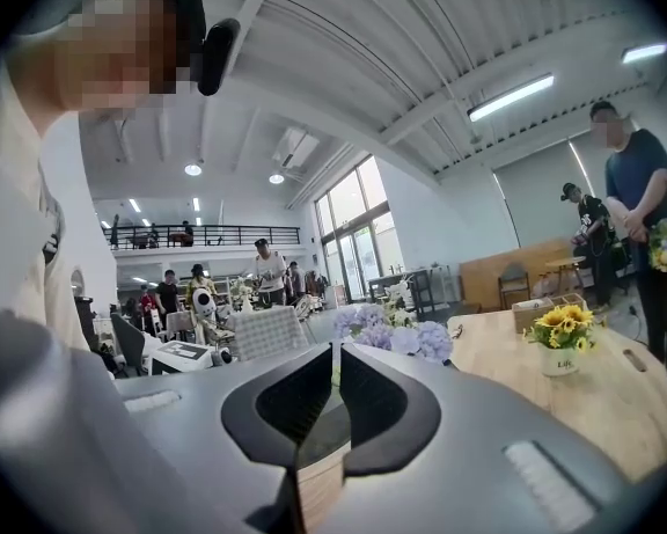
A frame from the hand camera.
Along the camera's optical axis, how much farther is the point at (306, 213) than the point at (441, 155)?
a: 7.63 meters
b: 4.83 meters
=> b
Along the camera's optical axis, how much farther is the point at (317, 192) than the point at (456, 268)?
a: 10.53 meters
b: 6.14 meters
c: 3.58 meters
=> c
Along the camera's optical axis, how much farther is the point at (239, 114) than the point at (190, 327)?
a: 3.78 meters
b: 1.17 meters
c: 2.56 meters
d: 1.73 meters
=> b
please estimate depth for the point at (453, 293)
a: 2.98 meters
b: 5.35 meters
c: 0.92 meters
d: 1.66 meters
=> a
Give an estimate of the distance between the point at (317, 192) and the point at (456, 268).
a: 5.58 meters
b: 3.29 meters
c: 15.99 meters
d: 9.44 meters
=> a
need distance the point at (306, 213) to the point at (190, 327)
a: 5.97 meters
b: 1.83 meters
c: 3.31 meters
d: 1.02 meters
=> a
